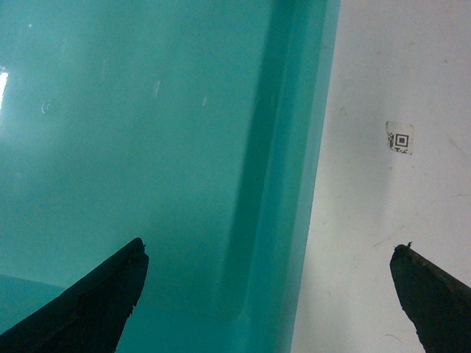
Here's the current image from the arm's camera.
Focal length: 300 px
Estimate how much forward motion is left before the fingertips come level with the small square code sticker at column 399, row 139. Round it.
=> 10 centimetres.
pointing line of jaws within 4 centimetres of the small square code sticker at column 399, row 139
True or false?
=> False.
